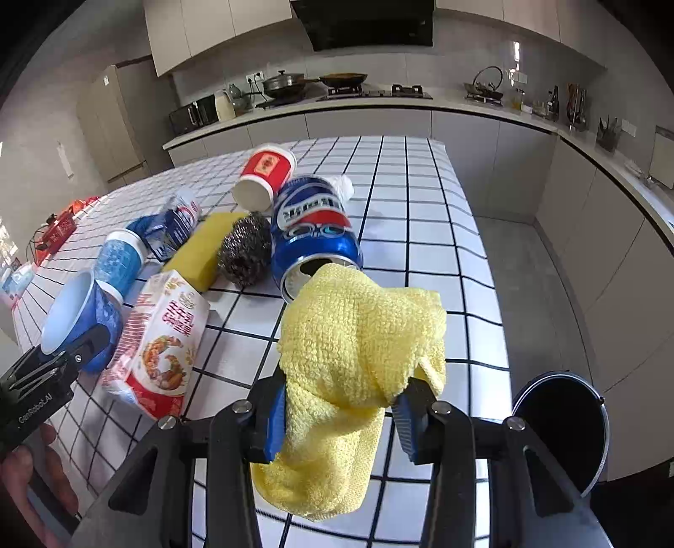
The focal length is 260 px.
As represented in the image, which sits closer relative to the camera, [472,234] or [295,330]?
[295,330]

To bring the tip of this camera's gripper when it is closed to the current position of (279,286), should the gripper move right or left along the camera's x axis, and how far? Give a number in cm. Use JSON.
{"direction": "left", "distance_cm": 3.9}

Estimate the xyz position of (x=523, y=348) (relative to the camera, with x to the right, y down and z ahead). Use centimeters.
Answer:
(86.7, 27.0, 97.3)

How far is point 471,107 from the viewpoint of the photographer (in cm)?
107.6

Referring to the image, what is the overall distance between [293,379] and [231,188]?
15.29 inches

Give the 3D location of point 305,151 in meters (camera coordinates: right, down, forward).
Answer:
(-0.065, -0.268, 0.444)

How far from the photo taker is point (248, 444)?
0.063m

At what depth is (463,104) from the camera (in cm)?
108.1

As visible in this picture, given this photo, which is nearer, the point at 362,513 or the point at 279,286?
the point at 362,513

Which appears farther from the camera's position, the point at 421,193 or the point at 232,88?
the point at 232,88

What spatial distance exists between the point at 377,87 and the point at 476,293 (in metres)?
2.024

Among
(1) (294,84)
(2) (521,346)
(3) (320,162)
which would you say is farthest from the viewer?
(1) (294,84)

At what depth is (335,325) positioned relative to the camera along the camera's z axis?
0.102 meters

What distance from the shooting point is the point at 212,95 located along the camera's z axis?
139.2 cm

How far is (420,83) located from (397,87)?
28.0 cm

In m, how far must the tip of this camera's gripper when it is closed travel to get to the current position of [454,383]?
0.074

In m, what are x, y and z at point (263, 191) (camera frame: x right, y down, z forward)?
(-0.090, -0.117, 0.280)

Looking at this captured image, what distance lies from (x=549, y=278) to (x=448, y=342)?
1601mm

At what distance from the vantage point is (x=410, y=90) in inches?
49.78

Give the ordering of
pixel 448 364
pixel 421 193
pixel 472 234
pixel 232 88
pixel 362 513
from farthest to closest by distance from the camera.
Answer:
pixel 232 88 > pixel 421 193 > pixel 472 234 > pixel 448 364 > pixel 362 513

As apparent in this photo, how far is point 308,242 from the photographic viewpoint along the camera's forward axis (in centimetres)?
15.3

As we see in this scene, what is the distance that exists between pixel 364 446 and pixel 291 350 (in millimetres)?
57

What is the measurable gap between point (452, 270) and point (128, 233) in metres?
0.356

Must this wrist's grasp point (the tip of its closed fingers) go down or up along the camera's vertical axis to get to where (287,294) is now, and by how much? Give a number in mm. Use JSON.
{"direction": "up", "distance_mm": 34}

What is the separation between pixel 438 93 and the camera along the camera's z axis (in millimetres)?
1386

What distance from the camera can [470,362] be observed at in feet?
0.491

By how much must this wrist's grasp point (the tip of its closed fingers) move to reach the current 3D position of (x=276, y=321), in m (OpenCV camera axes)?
(-0.049, -0.013, 0.061)
